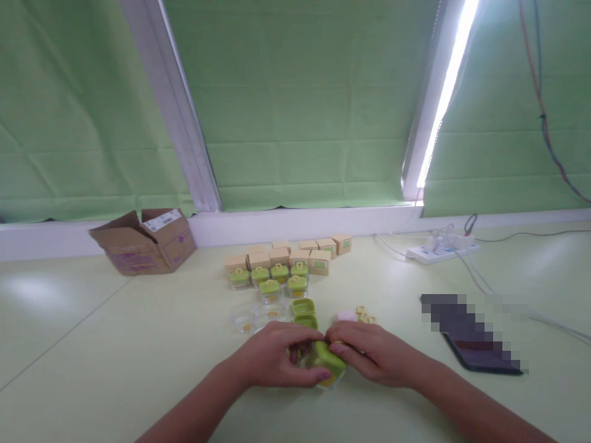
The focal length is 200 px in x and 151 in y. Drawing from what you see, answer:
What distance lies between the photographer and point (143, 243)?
511mm

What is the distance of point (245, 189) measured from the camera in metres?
0.763

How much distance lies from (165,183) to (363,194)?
0.757 meters

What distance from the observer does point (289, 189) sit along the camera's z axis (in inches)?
30.56

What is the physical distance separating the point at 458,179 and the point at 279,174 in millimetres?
613

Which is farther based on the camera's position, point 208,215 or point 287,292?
point 208,215

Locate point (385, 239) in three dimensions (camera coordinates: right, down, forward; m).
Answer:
(0.314, 0.082, 0.693)

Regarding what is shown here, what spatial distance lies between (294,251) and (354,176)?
1.517 ft

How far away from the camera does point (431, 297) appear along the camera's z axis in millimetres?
393

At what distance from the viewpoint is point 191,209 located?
794 millimetres

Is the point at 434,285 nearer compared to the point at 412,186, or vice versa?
the point at 434,285

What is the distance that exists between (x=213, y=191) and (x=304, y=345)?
2.117 ft

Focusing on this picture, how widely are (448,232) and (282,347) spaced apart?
1.903 ft

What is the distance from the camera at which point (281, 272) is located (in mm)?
493

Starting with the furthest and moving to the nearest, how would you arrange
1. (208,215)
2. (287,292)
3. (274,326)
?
(208,215), (287,292), (274,326)

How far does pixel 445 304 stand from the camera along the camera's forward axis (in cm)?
36.8

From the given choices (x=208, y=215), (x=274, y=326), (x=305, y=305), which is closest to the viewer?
(x=274, y=326)

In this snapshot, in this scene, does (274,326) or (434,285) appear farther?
(434,285)

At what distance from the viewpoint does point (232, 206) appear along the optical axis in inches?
31.29

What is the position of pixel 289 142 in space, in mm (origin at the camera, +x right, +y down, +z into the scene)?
(-20, -363, 702)

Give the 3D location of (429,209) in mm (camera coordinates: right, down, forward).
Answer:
(483, -57, 715)

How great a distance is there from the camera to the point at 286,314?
15.63 inches

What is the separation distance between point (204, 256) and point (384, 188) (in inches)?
28.49
